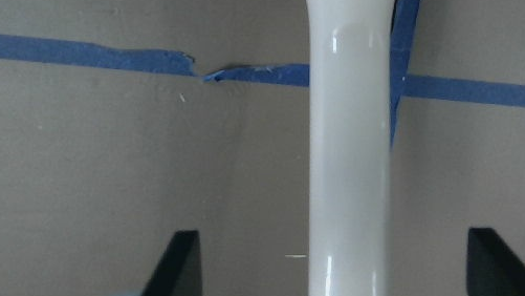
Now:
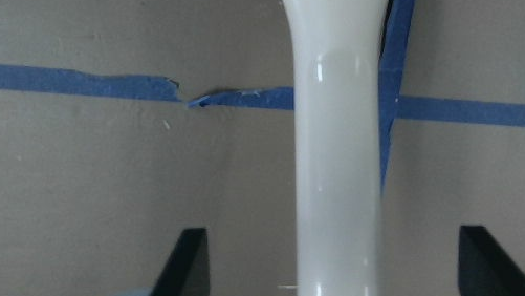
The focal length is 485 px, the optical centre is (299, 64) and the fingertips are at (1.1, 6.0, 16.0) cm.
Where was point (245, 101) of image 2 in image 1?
[258, 76]
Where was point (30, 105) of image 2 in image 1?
[52, 76]
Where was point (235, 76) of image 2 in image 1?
[249, 52]
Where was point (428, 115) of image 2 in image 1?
[433, 94]
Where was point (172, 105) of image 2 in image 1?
[188, 79]
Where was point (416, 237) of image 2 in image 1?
[419, 212]
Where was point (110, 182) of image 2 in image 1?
[126, 152]
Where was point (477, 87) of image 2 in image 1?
[481, 68]
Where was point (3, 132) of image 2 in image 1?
[25, 102]
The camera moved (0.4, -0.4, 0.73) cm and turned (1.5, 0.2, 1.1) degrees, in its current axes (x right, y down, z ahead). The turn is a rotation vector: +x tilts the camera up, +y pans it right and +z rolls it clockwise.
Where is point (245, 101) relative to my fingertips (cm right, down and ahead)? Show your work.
In image 1: (258, 76)
Lens distortion: small
With the camera's turn undone = (258, 76) rotated by (-1.5, -0.2, -1.1) degrees = (257, 90)
Disparity in x = 257 − 245 = 12 px
Pixels from centre = 257 − 299 = -42 px
Depth = (focal length × move right − pixels from centre × move ahead) / disparity = (485 × 0.4 − (-42) × 0.73) / 12 = (194 − (-30.66)) / 12 = 224.66 / 12 = 18.7 cm
Right of the camera = (x − centre x) × depth / focal length = (245 − 299) × 18.7 / 485 = -2.1 cm
Down from the camera = (y − centre y) × depth / focal length = (101 − 64) × 18.7 / 485 = 1.4 cm
From the fingertips = (right, down, depth) − fingertips = (-2.1, 1.4, 18.7) − (1.1, 6.0, 16.0) = (-3.2, -4.6, 2.7) cm
Between the fingers? no
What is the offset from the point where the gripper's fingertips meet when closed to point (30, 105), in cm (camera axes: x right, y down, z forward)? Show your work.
In image 1: (52, 76)
Lens distortion: small
With the camera's turn undone = (52, 76) rotated by (-1.5, -0.2, -1.1) degrees = (50, 94)
Disparity in x = 50 − 30 = 20 px
Pixels from centre = 50 − 299 = -249 px
Depth = (focal length × move right − pixels from centre × move ahead) / disparity = (485 × 0.4 − (-249) × 0.73) / 20 = (194 − (-181.77)) / 20 = 375.77 / 20 = 18.8 cm
Right of the camera = (x − centre x) × depth / focal length = (30 − 299) × 18.8 / 485 = -10.4 cm
Down from the camera = (y − centre y) × depth / focal length = (105 − 64) × 18.8 / 485 = 1.6 cm
From the fingertips = (right, down, depth) − fingertips = (-10.4, 1.6, 18.8) − (1.1, 6.0, 16.0) = (-11.5, -4.4, 2.8) cm
Between the fingers? no
